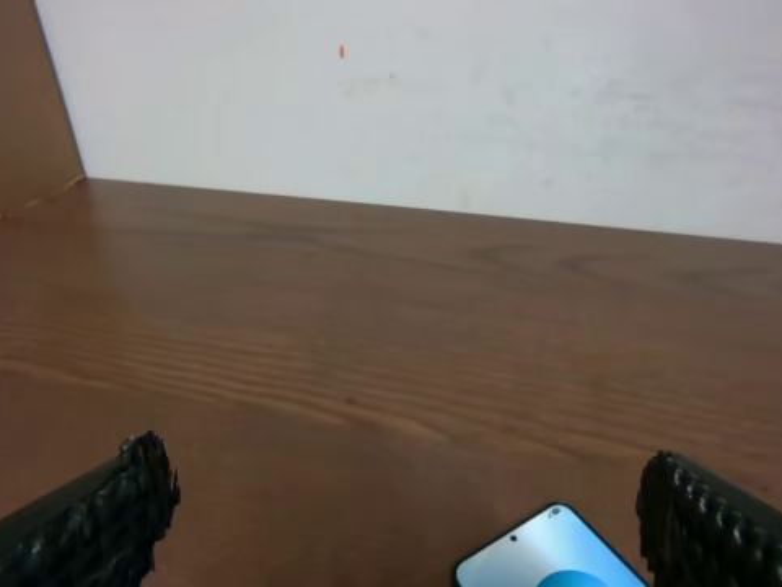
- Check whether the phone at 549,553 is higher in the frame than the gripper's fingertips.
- No.
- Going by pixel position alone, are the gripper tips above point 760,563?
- Yes.
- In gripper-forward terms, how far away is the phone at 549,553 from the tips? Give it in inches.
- Roughly 3.9 inches.
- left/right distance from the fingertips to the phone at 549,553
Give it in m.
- Right 0.068 meters.
